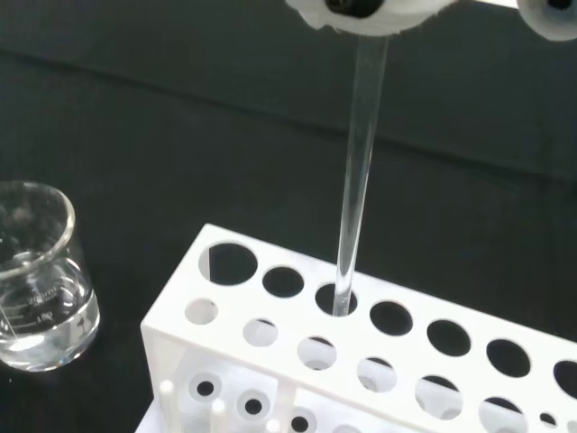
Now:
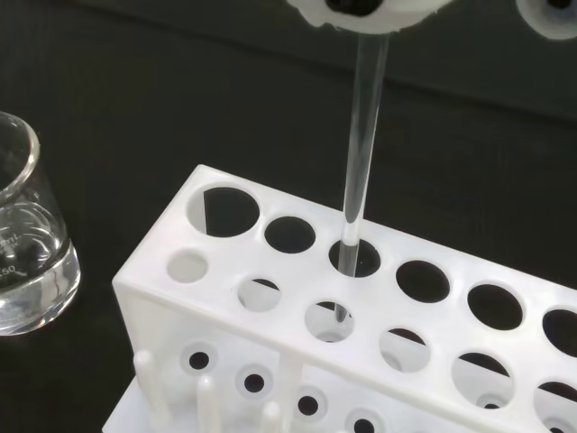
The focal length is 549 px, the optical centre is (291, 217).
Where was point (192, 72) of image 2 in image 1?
[189, 129]
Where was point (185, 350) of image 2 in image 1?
[193, 380]
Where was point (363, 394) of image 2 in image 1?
[346, 413]
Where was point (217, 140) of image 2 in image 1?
[213, 191]
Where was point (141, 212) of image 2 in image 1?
[149, 258]
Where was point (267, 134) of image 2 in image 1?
[257, 185]
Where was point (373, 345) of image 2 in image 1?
[353, 371]
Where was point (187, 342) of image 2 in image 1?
[195, 373]
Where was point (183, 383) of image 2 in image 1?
[192, 408]
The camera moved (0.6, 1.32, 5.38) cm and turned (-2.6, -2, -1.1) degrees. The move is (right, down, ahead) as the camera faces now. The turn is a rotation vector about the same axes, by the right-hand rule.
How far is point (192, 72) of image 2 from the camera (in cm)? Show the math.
Same point in image 1: (189, 129)
Lens distortion: small
Corrected for the turn = (189, 129) rotated by (2.6, 2, 1.1) degrees = (210, 102)
Parallax in y = 102 − 72 = 30 px
Pixels from centre = 102 − 217 = -115 px
Depth = (focal length × move down − pixels from centre × move ahead) ÷ parallax = (549 × 1.32 − (-115) × 5.38) ÷ 30 = (724.68 − (-618.7)) ÷ 30 = 1343.38 ÷ 30 = 44.8 cm
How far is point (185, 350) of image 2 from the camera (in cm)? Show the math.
Same point in image 1: (193, 380)
Lens distortion: small
Corrected for the turn = (193, 380) rotated by (2.6, 2, 1.1) degrees = (211, 351)
Parallax in x = 211 − 185 = 26 px
Pixels from centre = 211 − 291 = -80 px
Depth = (focal length × move right − pixels from centre × move ahead) ÷ parallax = (549 × 0.6 − (-80) × 5.38) ÷ 26 = (329.4 − (-430.4)) ÷ 26 = 759.8 ÷ 26 = 29.2 cm
